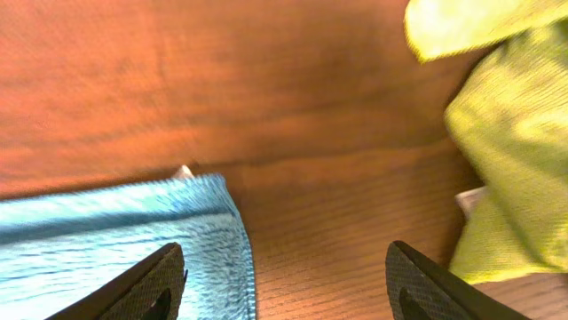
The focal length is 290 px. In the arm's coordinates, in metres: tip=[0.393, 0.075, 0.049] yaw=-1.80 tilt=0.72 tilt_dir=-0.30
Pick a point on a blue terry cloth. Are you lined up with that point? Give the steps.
Blue terry cloth: pixel (77, 236)
Where the gripper would land if lowered straight down: (274, 256)
Gap right in the picture ≈ -0.102 m
Gap up in the picture ≈ 0.010 m
Picture right, in the arm's axes = (cos(yaw), sin(yaw)) = (cos(-1.80), sin(-1.80)) = (-0.227, -0.974)
Picture up, in the arm's axes = (-sin(yaw), cos(yaw)) = (0.974, -0.227)
Move = gap right · picture right + gap up · picture up = -0.102 · (-0.227, -0.974) + 0.010 · (0.974, -0.227) = (0.033, 0.097) m
Goal = tip + move = (0.393, 0.075) + (0.033, 0.097) = (0.426, 0.172) m
Distance to move = √(0.033² + 0.097²) = 0.102 m
Lined up (within 0.02 m)? 0.102 ≥ 0.02, so no
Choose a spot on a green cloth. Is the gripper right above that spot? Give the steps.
Green cloth: pixel (508, 110)
Where the gripper would land if lowered straight down: (274, 256)
Gap right in the picture ≈ 0.131 m
Gap up in the picture ≈ 0.079 m
Picture right, in the arm's axes = (cos(yaw), sin(yaw)) = (cos(-1.80), sin(-1.80)) = (-0.227, -0.974)
Picture up, in the arm's axes = (-sin(yaw), cos(yaw)) = (0.974, -0.227)
Move = gap right · picture right + gap up · picture up = 0.131 · (-0.227, -0.974) + 0.079 · (0.974, -0.227) = (0.047, -0.146) m
Goal = tip + move = (0.393, 0.075) + (0.047, -0.146) = (0.440, -0.071) m
Distance to move = √(0.047² + (-0.146)²) = 0.153 m
Lined up (within 0.02 m)? 0.153 ≥ 0.02, so no
